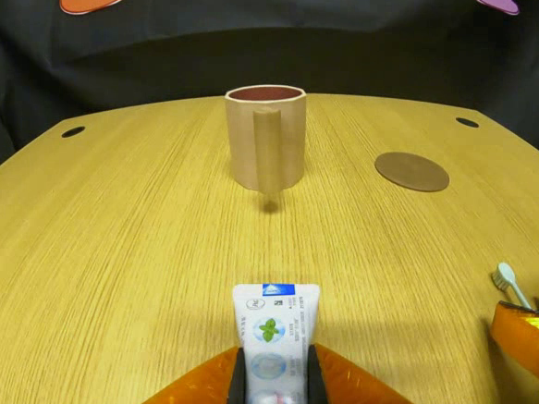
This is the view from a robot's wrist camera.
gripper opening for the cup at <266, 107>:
6.9 centimetres
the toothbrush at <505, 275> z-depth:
17.6 centimetres
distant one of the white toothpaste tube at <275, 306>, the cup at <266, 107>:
The cup
